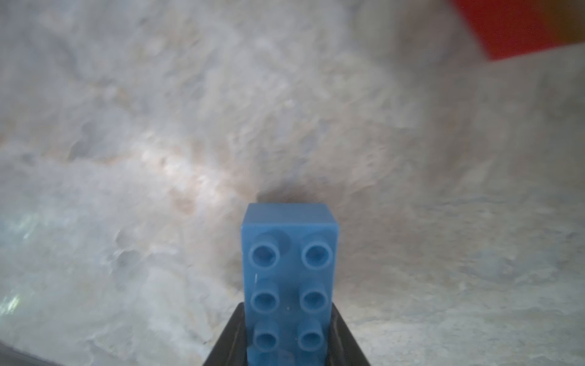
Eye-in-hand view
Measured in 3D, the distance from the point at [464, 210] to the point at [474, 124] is 3.6 centimeters.
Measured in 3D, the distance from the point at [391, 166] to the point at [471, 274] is 7.6 centimeters.
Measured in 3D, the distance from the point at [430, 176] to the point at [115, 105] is 12.8 centimeters.
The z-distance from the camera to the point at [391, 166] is 8.6 centimeters.
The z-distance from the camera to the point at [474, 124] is 8.1 centimeters.
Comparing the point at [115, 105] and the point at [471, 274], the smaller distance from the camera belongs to the point at [115, 105].
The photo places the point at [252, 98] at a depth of 7.6 centimeters.
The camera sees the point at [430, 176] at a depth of 8.8 centimeters.
